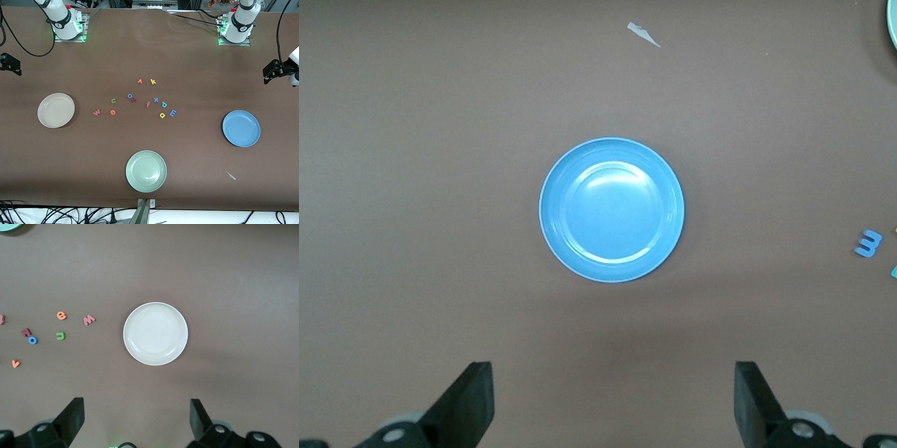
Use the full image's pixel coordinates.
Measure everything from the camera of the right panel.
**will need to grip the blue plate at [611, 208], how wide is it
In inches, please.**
7.9

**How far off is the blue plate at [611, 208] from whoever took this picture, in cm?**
57.5

